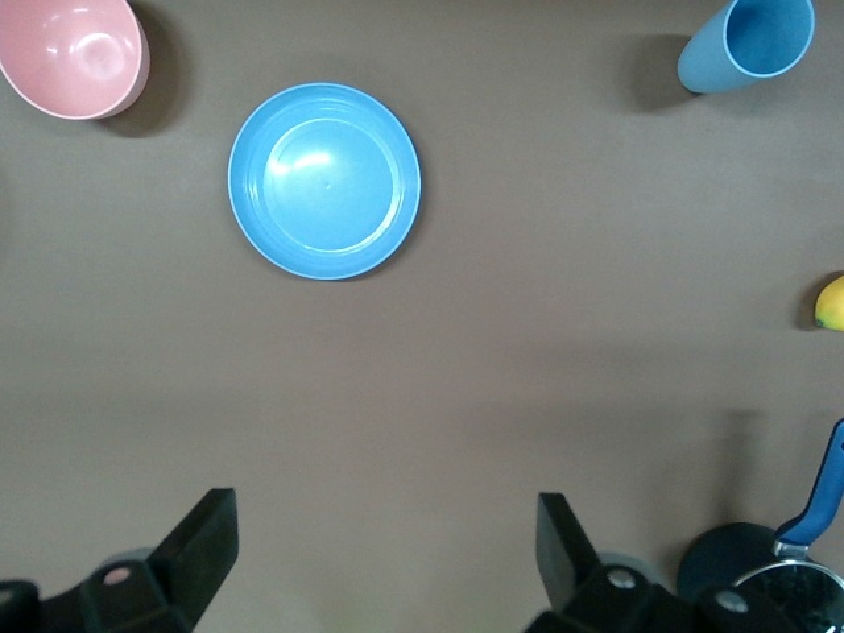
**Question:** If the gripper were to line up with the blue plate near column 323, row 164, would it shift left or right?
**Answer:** left

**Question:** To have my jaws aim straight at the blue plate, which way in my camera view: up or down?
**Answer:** up

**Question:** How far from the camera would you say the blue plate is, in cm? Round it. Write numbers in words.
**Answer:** fifty-four centimetres

